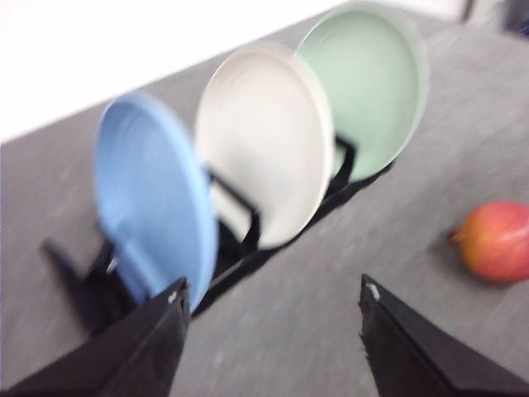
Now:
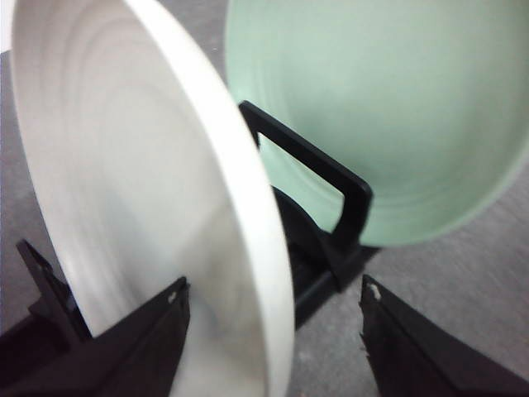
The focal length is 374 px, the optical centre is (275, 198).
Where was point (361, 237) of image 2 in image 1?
[350, 176]
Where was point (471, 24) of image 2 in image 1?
[396, 77]
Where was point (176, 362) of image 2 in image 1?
on the gripper
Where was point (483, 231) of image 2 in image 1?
[414, 181]
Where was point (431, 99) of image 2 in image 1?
[382, 109]
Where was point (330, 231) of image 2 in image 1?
[336, 175]
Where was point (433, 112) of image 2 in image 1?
[383, 114]
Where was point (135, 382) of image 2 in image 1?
on the gripper
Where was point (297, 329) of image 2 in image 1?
[321, 220]
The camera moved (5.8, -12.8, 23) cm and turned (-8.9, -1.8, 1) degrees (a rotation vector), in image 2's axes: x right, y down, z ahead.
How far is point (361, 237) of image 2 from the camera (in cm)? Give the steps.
In image 1: (350, 176)
Lens distortion: small
Corrected for the turn = (350, 176) rotated by (8.9, 1.8, -1) degrees = (363, 115)
Shift in y = 115 - 237 = -122 px
Pixels from centre = 115 - 198 = -83 px
Depth = (focal length × move down - pixels from centre × move ahead) / shift = (374 × (-12.8) - (-83) × 23) / (-122) = (-4787.2 - (-1909)) / (-122) = -2878.2 / (-122) = 23.6 cm
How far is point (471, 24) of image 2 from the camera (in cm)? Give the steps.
In image 1: (396, 77)
Lens distortion: small
Corrected for the turn = (396, 77) rotated by (8.9, 1.8, -1) degrees = (415, 5)
Shift in x = 415 - 471 = -56 px
Pixels from centre = 415 - 275 = 140 px
Depth = (focal length × move right - pixels from centre × move ahead) / shift = (374 × 5.8 - 140 × 23) / (-56) = (2169.2 - 3220) / (-56) = -1050.8 / (-56) = 18.8 cm
